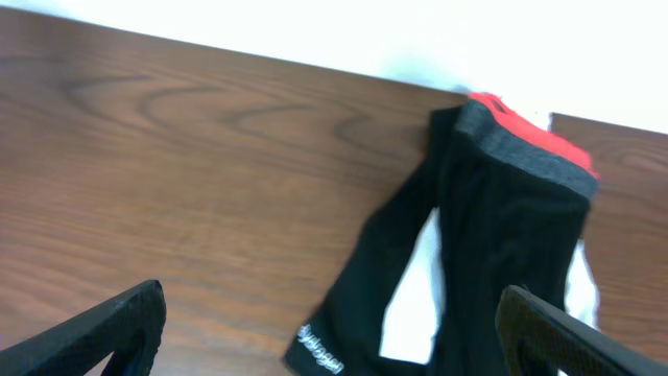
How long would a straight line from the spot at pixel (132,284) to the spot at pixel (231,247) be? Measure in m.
Estimated: 0.100 m.
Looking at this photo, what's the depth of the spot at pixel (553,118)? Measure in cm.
The spot at pixel (553,118) sits about 45.4 cm away.
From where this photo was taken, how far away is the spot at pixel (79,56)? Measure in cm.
The depth is 42.4 cm.
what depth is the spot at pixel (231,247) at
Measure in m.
Estimated at 0.354 m.
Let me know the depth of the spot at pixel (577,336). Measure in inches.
I'd estimate 2.6 in.
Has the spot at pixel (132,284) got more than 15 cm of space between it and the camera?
Yes.
